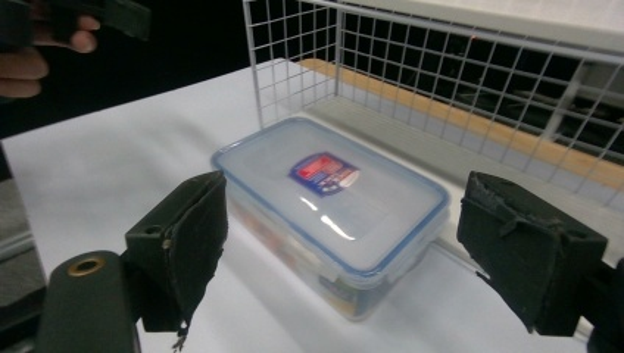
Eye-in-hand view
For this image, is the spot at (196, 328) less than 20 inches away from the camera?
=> yep
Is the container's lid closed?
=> Yes, the lid is on the container.
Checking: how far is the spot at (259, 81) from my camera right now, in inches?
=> about 24.0 inches
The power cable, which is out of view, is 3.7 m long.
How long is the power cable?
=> 3.7 m
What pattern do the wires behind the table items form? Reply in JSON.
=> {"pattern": "grid"}
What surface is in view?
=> It is a smooth white tabletop.
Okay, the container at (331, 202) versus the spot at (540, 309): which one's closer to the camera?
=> the spot at (540, 309)
